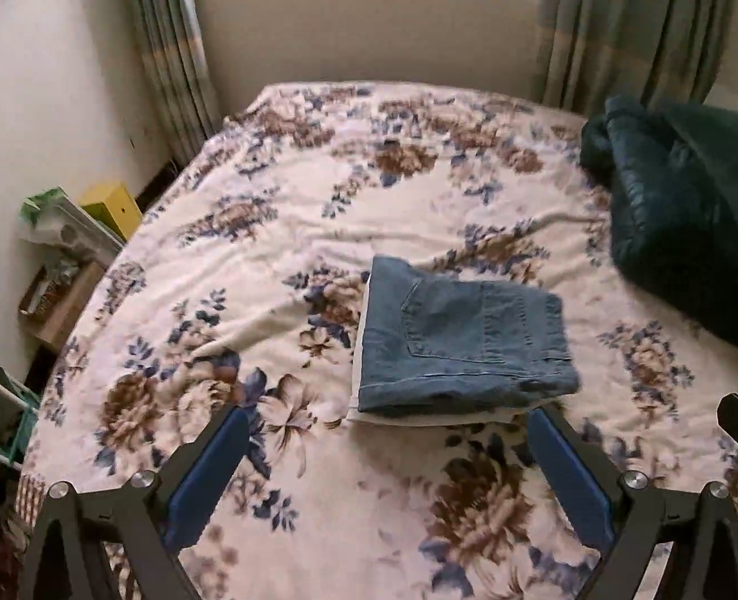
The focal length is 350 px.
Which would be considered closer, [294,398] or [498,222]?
[294,398]

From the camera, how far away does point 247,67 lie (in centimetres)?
158.9

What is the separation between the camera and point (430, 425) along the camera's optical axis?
459mm

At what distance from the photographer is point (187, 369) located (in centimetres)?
53.4

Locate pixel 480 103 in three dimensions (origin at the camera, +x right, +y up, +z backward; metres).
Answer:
(0.420, 0.763, -1.153)

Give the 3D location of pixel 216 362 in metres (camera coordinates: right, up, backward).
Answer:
(-0.259, -0.104, -0.547)

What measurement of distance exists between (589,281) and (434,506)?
1.830ft

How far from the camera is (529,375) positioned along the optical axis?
0.44 meters

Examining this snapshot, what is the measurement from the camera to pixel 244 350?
56.0cm

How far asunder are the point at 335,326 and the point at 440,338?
18.1cm

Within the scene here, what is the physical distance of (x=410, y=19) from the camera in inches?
49.37

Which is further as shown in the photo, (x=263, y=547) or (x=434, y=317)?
(x=434, y=317)

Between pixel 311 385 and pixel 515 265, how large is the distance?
47.2 cm

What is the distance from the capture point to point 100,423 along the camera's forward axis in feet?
1.57

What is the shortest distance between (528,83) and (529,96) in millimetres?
76

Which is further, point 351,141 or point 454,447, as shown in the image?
point 351,141

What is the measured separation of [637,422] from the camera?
46.6 centimetres
